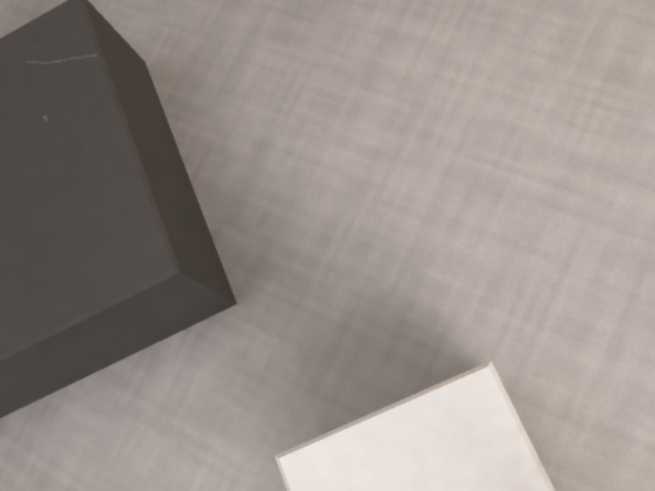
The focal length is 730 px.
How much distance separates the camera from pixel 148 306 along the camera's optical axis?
147 millimetres

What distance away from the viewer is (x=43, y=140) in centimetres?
15.4

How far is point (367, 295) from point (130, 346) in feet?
0.18

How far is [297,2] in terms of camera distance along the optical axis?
7.35 inches

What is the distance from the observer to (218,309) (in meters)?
0.17

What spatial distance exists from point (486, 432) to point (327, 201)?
2.91 inches

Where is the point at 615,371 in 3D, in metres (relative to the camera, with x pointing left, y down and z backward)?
(-0.056, 0.025, -0.145)

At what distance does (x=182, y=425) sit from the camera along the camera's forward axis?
16.3 cm

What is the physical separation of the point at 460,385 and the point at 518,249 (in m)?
0.05

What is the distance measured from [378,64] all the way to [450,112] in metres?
0.02

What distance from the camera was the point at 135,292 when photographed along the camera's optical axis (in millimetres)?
139

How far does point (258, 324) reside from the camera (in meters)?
0.17

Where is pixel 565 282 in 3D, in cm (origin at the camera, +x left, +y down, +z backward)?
(-4.9, 0.8, -15.2)

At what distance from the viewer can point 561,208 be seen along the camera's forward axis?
0.513 feet
